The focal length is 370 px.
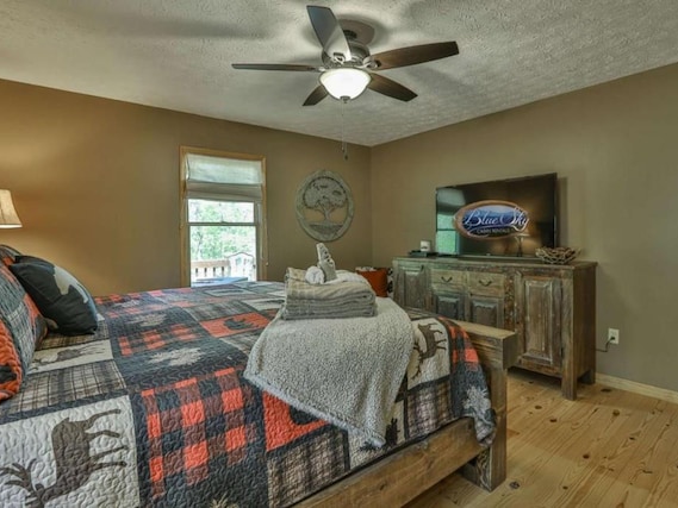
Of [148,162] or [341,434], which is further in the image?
[148,162]

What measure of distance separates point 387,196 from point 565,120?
6.93 ft

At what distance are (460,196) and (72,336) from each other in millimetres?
3339

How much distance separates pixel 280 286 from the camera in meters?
2.69

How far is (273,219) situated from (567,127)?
114 inches

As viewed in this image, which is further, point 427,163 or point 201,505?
point 427,163

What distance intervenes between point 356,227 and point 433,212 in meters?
1.06

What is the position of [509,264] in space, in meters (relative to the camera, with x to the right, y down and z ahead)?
(1.38, 0.09, 3.00)

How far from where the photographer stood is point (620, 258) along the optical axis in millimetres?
2817

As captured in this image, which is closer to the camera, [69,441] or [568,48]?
[69,441]

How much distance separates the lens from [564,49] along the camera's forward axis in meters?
2.33

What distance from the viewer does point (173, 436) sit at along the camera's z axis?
3.07 feet

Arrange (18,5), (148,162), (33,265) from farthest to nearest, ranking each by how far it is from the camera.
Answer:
(148,162) → (18,5) → (33,265)

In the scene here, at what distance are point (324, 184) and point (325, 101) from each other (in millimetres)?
1335

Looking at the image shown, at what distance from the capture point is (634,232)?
274 centimetres

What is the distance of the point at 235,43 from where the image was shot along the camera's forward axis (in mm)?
2250

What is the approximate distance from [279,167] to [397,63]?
7.57 feet

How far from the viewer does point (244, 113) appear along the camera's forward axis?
11.7ft

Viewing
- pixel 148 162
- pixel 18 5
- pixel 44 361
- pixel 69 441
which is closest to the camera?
pixel 69 441

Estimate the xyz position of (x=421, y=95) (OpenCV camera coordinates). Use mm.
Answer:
(697, -1342, 3141)

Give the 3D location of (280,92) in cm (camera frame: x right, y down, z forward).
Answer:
(-47, -131, 301)

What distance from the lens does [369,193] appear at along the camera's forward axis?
4957 mm

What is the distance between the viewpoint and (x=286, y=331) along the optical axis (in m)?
1.27
